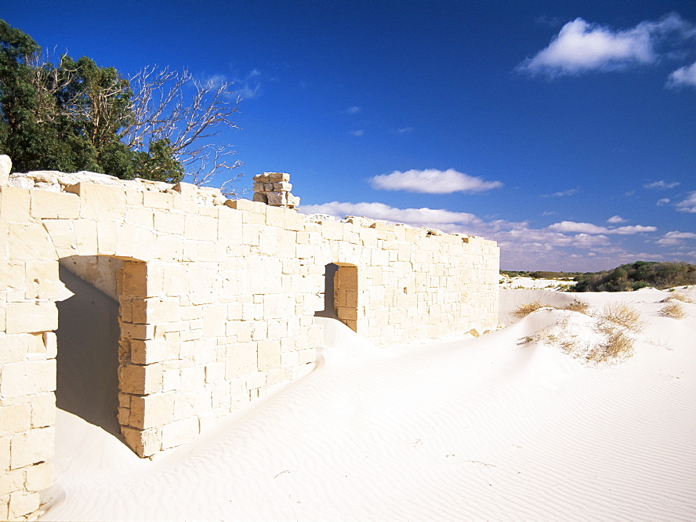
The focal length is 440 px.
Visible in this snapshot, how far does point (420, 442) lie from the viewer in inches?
240

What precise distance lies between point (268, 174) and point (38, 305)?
6369 mm

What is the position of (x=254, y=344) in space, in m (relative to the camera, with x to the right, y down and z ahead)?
(-1.46, 1.30, 6.93)

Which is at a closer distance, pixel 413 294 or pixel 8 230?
pixel 8 230

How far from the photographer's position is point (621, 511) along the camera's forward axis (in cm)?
474

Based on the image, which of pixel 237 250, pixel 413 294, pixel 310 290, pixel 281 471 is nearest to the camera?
pixel 281 471

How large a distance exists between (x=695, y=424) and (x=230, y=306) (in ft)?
24.7

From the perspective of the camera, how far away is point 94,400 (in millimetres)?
6277

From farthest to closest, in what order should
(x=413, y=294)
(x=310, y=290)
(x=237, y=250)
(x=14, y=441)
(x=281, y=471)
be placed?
(x=413, y=294), (x=310, y=290), (x=237, y=250), (x=281, y=471), (x=14, y=441)

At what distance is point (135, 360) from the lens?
222 inches

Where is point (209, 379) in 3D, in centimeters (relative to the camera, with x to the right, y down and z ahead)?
(-195, 168, 625)

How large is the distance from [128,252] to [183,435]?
253 centimetres

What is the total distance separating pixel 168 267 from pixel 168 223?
57 cm

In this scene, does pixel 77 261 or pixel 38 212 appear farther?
pixel 77 261

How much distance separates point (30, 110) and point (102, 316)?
11350 mm

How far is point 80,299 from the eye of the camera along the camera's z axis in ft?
25.1

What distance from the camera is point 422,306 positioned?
38.0 ft

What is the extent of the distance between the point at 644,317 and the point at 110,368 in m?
14.8

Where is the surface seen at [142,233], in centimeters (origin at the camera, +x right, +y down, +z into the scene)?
(-256, -35, 552)

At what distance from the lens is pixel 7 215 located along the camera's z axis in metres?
4.35

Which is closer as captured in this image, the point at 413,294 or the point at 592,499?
the point at 592,499

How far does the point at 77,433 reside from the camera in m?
5.50

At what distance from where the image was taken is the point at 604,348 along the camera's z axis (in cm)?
1019
